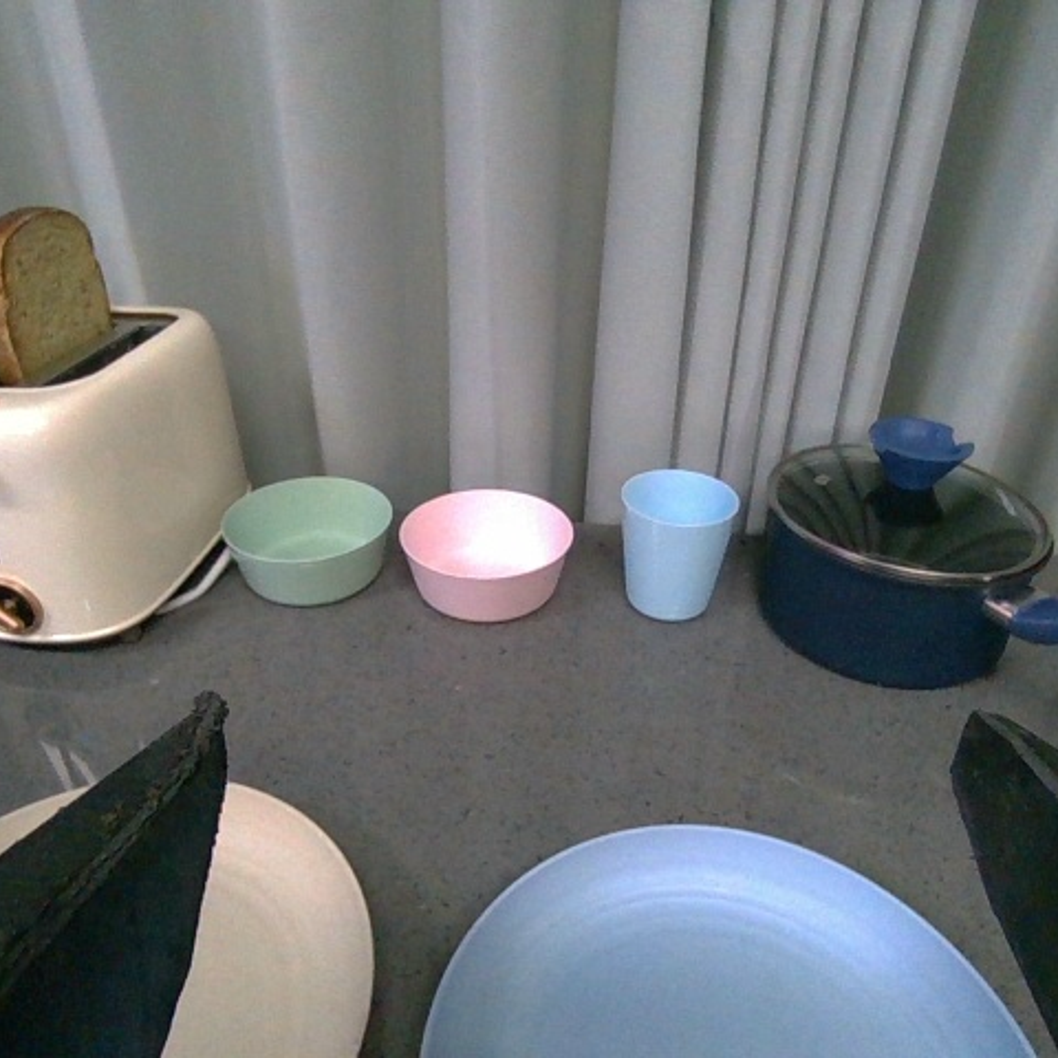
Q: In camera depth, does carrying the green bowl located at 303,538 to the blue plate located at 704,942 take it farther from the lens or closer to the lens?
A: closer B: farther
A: A
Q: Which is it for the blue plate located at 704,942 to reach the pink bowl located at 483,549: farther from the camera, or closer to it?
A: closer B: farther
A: B
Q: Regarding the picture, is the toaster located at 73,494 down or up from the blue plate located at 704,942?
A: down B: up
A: B
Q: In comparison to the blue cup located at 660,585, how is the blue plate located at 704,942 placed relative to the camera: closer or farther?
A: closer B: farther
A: A
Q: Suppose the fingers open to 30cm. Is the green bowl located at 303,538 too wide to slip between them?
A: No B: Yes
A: A
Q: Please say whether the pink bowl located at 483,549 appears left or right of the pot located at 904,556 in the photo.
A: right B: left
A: B
